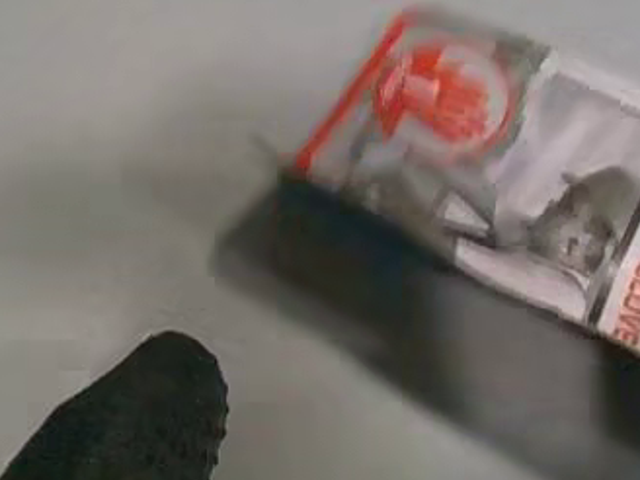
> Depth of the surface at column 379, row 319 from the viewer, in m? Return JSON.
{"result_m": 0.137}
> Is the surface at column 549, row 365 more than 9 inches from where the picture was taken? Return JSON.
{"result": false}
